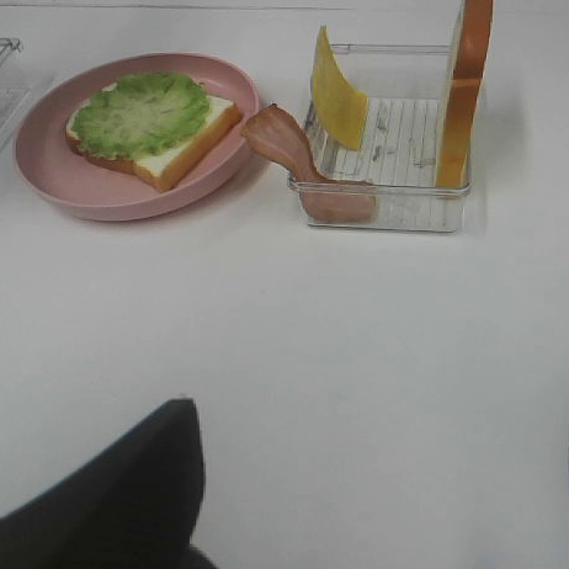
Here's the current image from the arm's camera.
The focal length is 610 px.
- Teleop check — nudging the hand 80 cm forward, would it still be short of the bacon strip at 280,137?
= No
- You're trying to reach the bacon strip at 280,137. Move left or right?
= left
